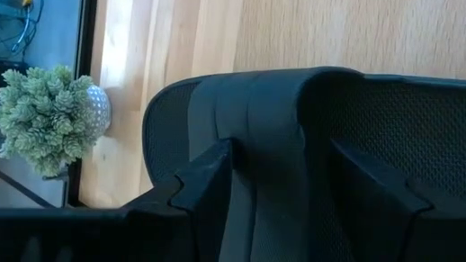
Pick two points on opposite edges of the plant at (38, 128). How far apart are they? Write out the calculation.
Physical size ≈ 14.8 cm
Edges: (35, 69), (41, 174)
Apparent size = √((41 - 35)² + (174 - 69)²) = 105 px
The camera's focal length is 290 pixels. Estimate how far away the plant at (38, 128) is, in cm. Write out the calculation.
Depth = focal length × physical size / apparent size = 290 × 14.8 / 105 = 40.9 cm
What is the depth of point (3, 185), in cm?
269.5
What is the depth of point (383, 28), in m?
0.262
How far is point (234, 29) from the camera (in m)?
0.348
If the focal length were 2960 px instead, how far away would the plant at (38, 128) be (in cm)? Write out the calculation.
Depth = focal length × physical size / apparent size = 2960 × 14.8 / 105 = 417.2 cm
